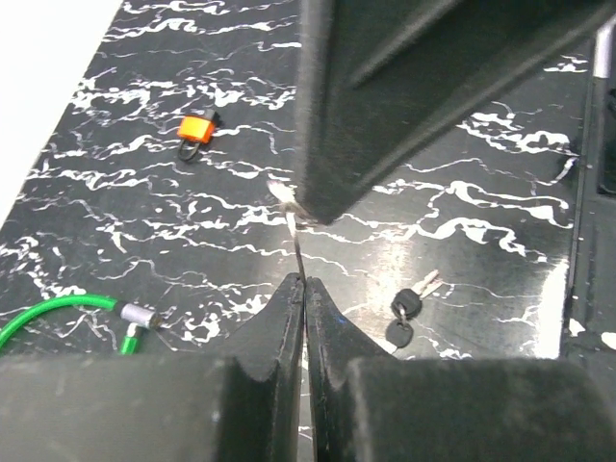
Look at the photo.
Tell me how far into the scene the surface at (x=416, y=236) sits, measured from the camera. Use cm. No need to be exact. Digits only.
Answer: 41
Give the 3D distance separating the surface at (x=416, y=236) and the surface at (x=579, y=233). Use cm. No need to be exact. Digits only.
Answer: 14
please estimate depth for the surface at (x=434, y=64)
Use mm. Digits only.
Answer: 96
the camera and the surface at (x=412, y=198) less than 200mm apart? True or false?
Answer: false
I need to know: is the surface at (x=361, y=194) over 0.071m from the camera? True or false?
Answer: true
